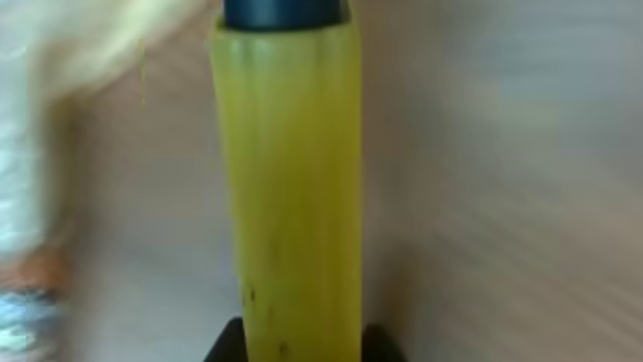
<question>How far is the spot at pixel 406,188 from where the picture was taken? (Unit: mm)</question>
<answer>136</answer>
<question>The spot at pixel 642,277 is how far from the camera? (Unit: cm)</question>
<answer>13.5</answer>
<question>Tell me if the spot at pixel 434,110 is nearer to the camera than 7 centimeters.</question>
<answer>No.</answer>
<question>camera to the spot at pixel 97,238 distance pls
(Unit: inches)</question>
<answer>5.7</answer>
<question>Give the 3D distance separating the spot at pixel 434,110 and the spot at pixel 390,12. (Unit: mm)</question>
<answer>24</answer>
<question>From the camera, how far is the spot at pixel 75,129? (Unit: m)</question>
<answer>0.139</answer>
